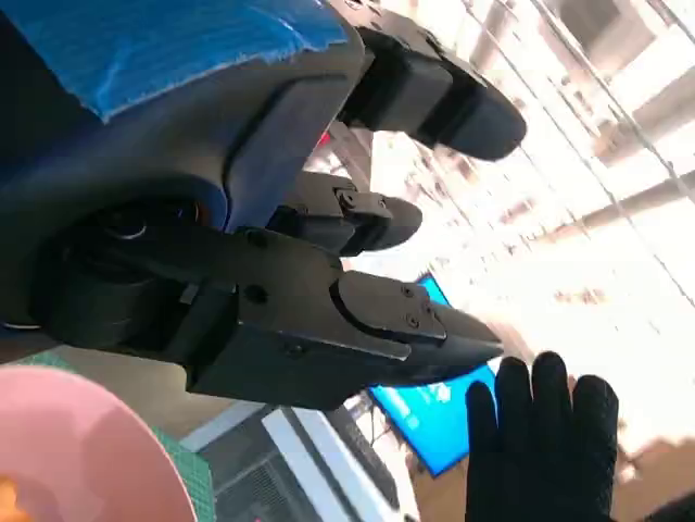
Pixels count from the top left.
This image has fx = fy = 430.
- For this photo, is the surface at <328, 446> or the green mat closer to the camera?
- the green mat
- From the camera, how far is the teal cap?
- The camera can't see the teal cap from here.
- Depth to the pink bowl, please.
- 309 millimeters
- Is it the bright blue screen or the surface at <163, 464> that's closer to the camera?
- the surface at <163, 464>
